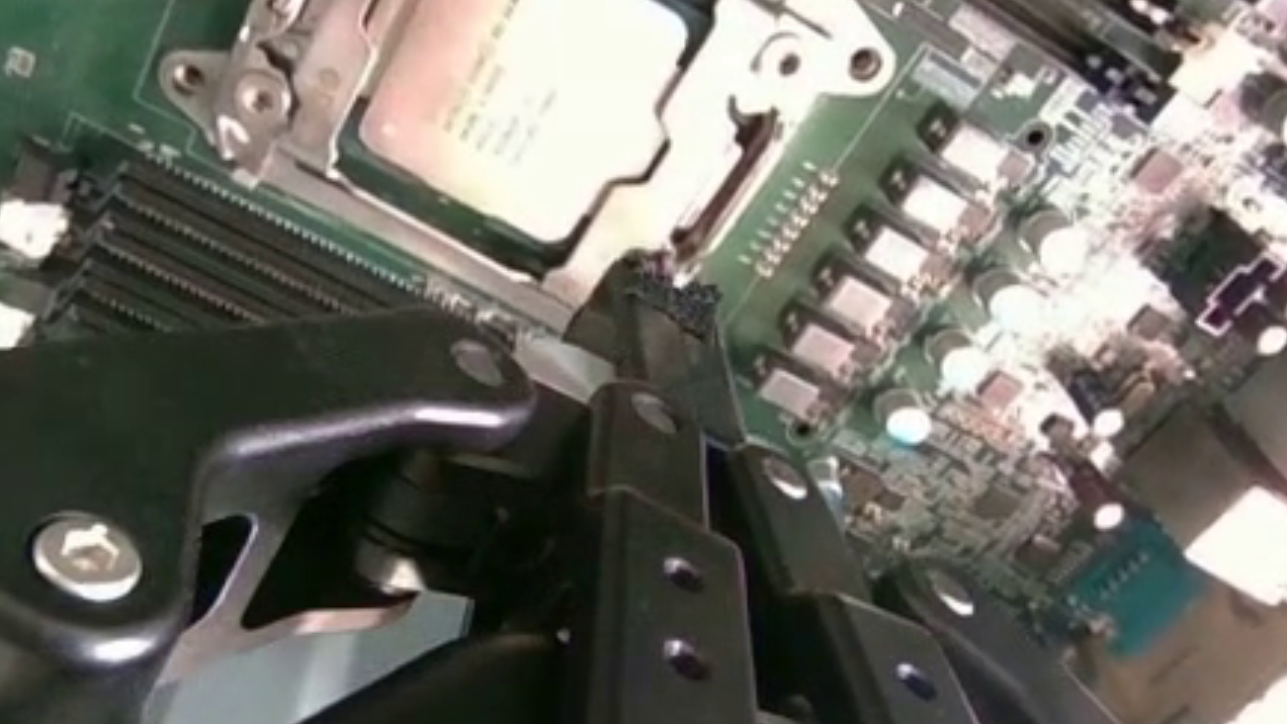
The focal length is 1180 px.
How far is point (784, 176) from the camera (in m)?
0.198
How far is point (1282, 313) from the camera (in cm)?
19.6
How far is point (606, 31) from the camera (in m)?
0.178
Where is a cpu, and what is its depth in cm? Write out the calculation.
Location: (502, 60)
Opposite edges: (408, 17), (656, 151)
Size in the image = sqrt((656 - 408)^2 + (151 - 17)^2) = 282 px
True size: about 4.4 cm
Depth = focal length * true size / size in the image = 1180 * 4.4 / 282 = 18.4 cm
